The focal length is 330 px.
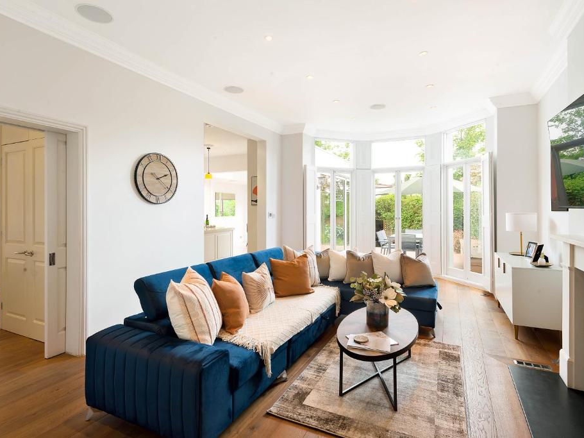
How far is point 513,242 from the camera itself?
460cm

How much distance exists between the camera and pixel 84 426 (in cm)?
204

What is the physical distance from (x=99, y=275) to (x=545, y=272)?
433cm

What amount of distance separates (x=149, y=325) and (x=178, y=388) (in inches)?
23.0

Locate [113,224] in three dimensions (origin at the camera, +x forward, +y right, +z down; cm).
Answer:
(318, -174, 5)

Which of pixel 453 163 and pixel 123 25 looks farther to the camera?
pixel 453 163

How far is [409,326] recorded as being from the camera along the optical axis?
2607 mm

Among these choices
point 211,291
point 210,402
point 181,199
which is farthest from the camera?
point 181,199

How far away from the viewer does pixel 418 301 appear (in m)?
3.42

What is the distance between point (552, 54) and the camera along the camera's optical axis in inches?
132

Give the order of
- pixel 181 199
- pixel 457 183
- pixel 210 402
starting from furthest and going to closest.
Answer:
pixel 457 183
pixel 181 199
pixel 210 402

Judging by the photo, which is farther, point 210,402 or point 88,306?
point 88,306

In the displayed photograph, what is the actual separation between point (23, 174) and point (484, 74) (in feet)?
17.5

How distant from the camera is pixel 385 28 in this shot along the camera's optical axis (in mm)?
2873

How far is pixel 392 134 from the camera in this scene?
664 cm

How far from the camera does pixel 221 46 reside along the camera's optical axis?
10.4 feet

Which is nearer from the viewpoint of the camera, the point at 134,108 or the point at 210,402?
the point at 210,402

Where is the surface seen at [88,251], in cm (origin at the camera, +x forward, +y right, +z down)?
(295, -184, 29)

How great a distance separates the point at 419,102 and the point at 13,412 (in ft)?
18.2

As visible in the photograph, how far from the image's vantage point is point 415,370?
106 inches

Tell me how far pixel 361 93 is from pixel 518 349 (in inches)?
138

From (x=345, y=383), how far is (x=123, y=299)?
228cm

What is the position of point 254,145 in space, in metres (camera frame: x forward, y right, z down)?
(6.03, -0.69, -1.35)
